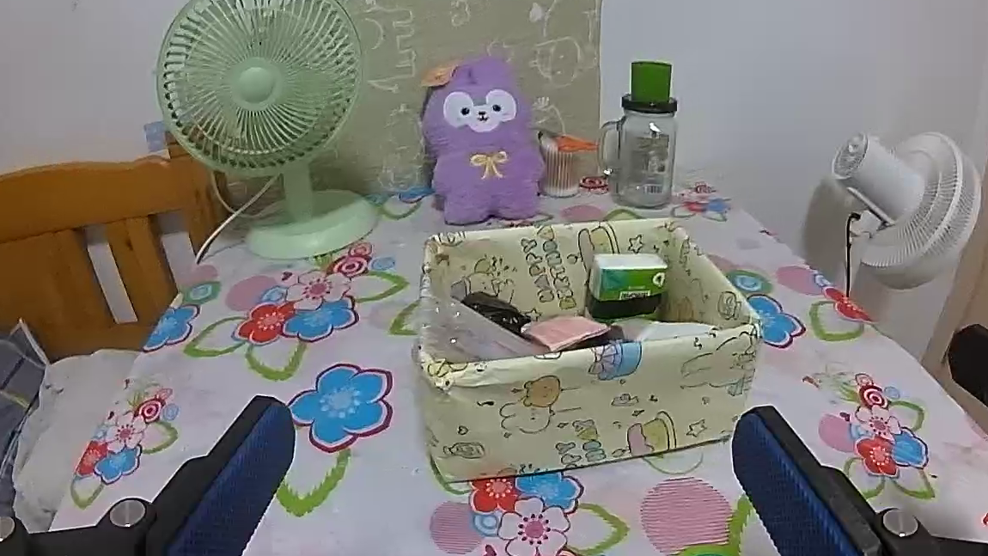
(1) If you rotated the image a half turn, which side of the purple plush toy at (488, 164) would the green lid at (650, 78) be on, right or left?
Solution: left
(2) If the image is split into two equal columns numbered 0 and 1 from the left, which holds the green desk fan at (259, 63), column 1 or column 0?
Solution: column 0
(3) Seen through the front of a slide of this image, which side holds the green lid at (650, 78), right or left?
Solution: right
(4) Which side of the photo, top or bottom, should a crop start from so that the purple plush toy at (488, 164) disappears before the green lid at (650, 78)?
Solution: bottom
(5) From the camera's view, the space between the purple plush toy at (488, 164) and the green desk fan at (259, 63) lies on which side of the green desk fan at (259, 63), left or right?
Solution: right
